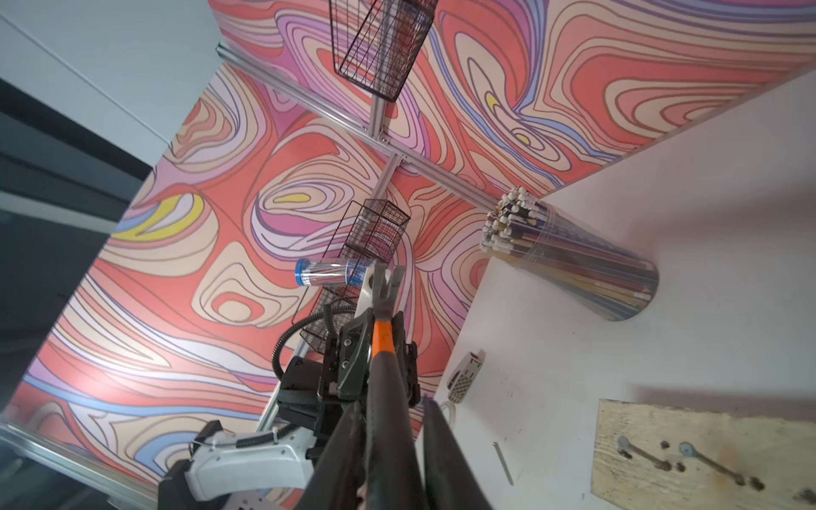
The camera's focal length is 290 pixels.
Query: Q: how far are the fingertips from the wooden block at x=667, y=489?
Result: Approximately 260 mm
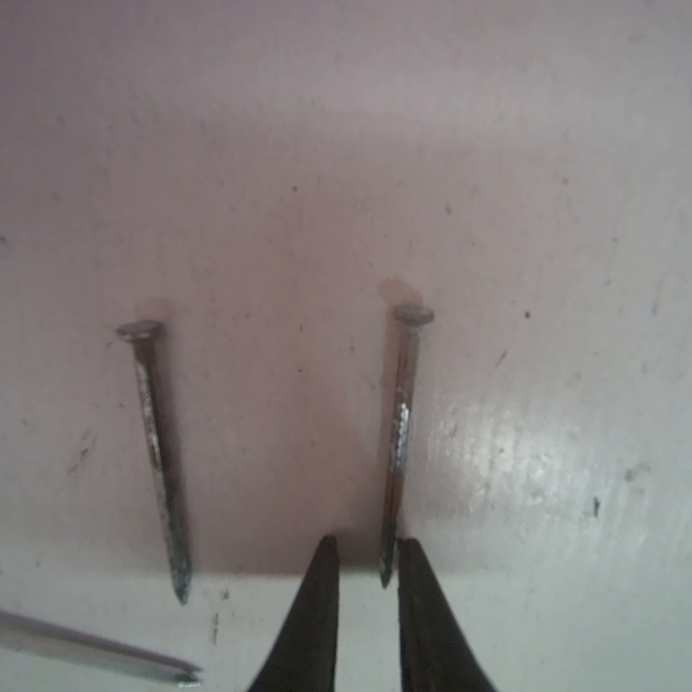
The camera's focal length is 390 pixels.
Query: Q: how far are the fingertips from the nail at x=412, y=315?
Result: Approximately 58 mm
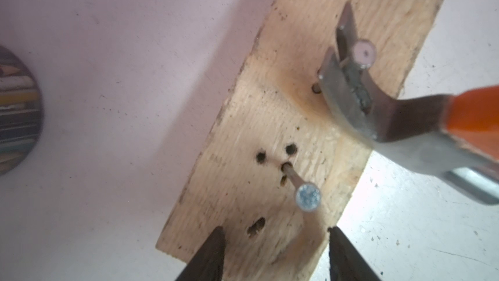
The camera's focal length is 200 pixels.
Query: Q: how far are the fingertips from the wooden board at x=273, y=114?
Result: Approximately 56 mm
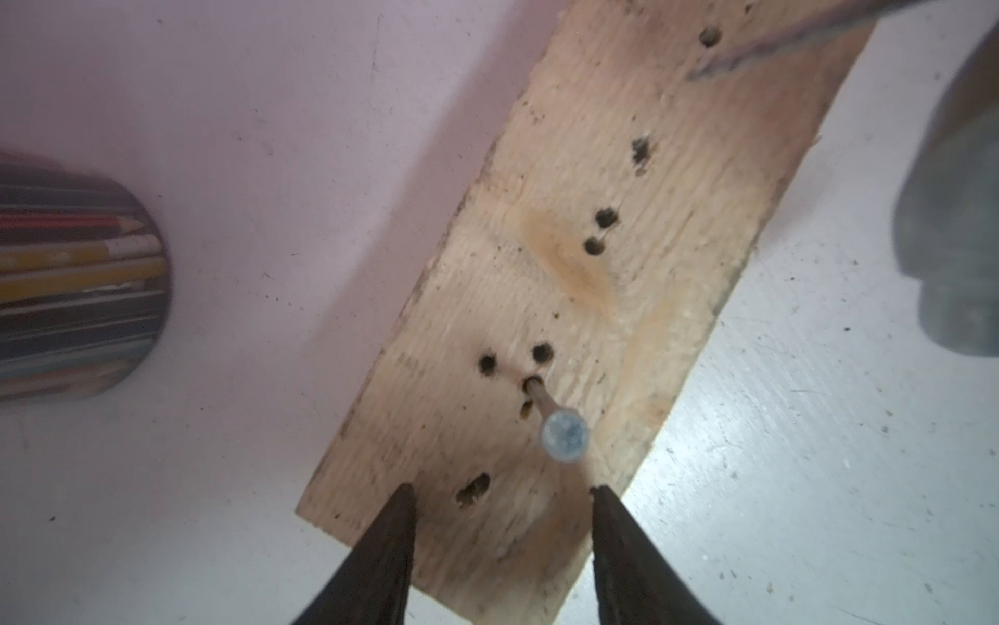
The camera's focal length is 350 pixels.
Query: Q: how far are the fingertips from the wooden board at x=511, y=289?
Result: Approximately 55 mm
